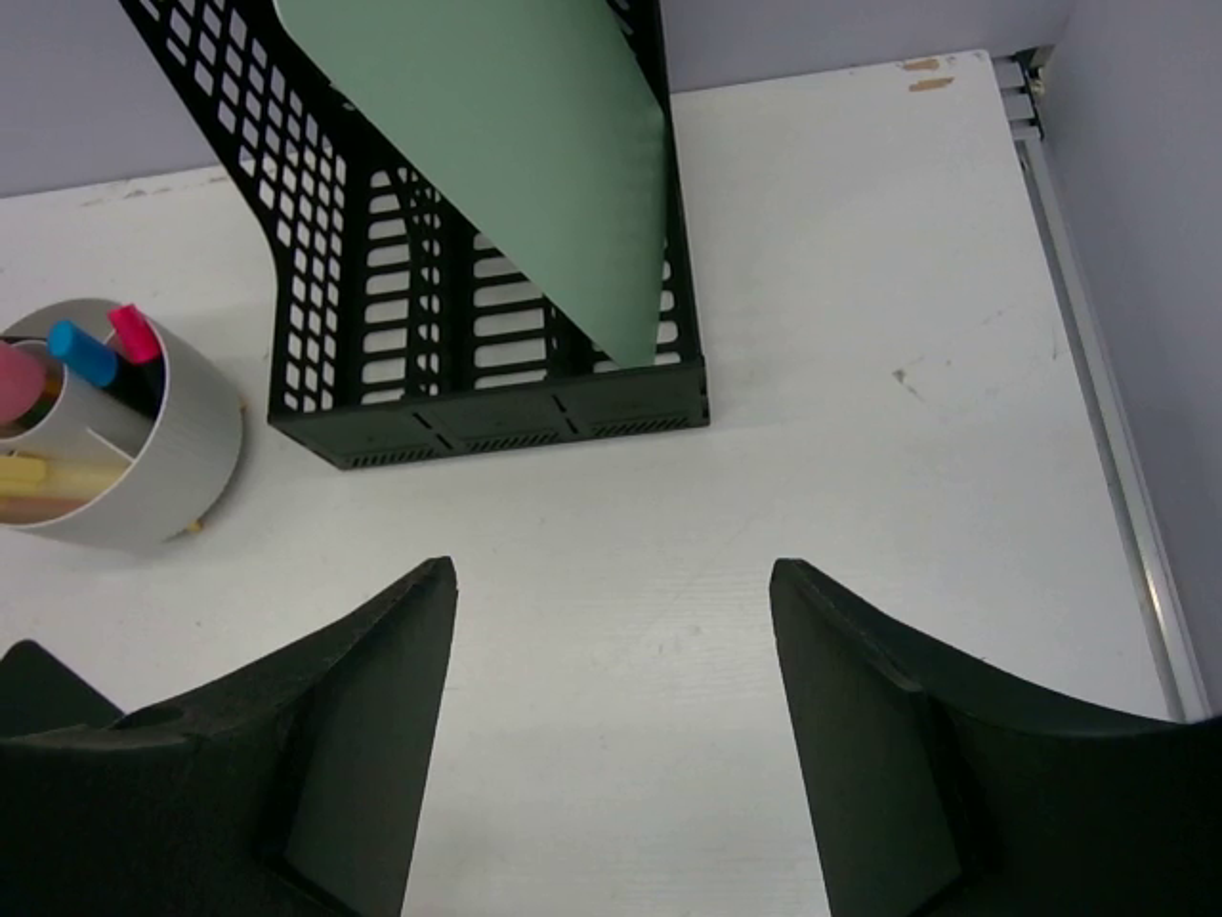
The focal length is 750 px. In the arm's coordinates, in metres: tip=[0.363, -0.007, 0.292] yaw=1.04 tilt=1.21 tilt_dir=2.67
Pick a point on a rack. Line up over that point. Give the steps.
Rack: pixel (480, 287)
Going straight down, the gripper lands at: (697, 690)
Error right in the picture ≈ -0.142 m
Error up in the picture ≈ 0.275 m
Picture right, in the arm's axes = (cos(yaw), sin(yaw)) = (cos(1.04), sin(1.04)) = (0.506, 0.862)
Picture up, in the arm's axes = (-sin(yaw), cos(yaw)) = (-0.862, 0.506)
Move = error right × picture right + error up × picture up = -0.142 × (0.506, 0.862) + 0.275 × (-0.862, 0.506) = (-0.309, 0.017) m
New position = tip + move = (0.363, -0.007) + (-0.309, 0.017) = (0.054, 0.010) m
Length of the move = √((-0.309)² + 0.017²) = 0.309 m
Lined up before the move (within 0.02 m)? 0.309 ≥ 0.02, so no
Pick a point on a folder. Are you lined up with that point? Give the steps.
Folder: pixel (497, 134)
Going straight down, the gripper lands at: (697, 690)
Error right in the picture ≈ -0.068 m
Error up in the picture ≈ 0.222 m
Picture right, in the arm's axes = (cos(yaw), sin(yaw)) = (cos(1.04), sin(1.04)) = (0.506, 0.862)
Picture up, in the arm's axes = (-sin(yaw), cos(yaw)) = (-0.862, 0.506)
Move = error right × picture right + error up × picture up = -0.068 × (0.506, 0.862) + 0.222 × (-0.862, 0.506) = (-0.226, 0.054) m
New position = tip + move = (0.363, -0.007) + (-0.226, 0.054) = (0.137, 0.047) m
Length of the move = √((-0.226)² + 0.054²) = 0.232 m
Lined up (within 0.02 m)? 0.232 ≥ 0.02, so no
